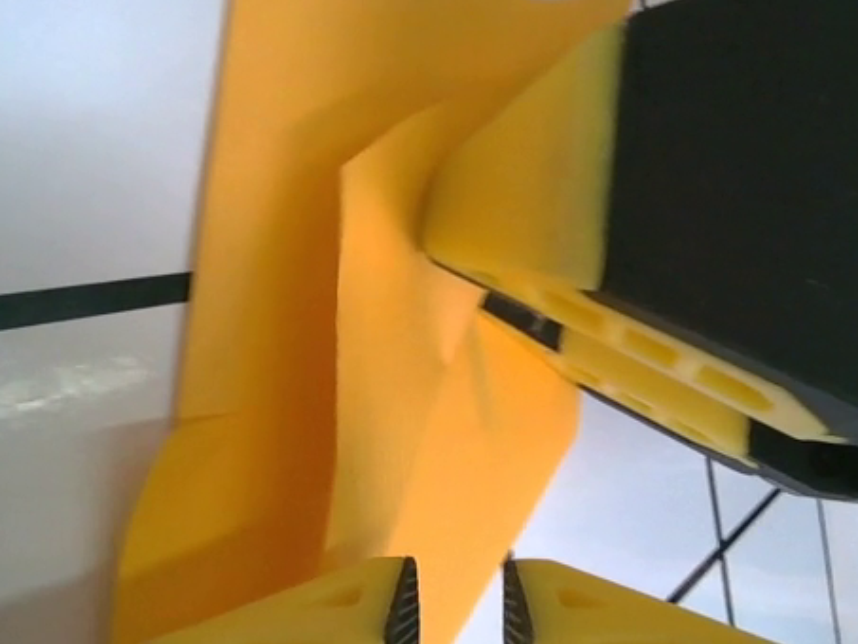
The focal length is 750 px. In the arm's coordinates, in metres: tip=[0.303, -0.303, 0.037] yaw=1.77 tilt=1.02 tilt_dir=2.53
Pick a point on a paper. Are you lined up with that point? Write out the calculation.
Paper: at (303, 239)
Where the gripper would land if lowered vertically: (314, 566)
Offset right in the image ≈ -0.005 m
Offset up in the image ≈ 0.050 m
Image right, in the arm's axes = (cos(yaw), sin(yaw)) = (cos(1.77), sin(1.77)) = (-0.198, 0.980)
Image up, in the arm's axes = (-sin(yaw), cos(yaw)) = (-0.980, -0.198)
Move = offset right × image right + offset up × image up = -0.005 × (-0.198, 0.980) + 0.050 × (-0.980, -0.198) = (-0.048, -0.015) m
Goal = tip + move = (0.303, -0.303) + (-0.048, -0.015) = (0.255, -0.318) m
Length of the move = √((-0.048)² + (-0.015)²) = 0.050 m
Lined up (within 0.02 m)? 0.050 ≥ 0.02, so no
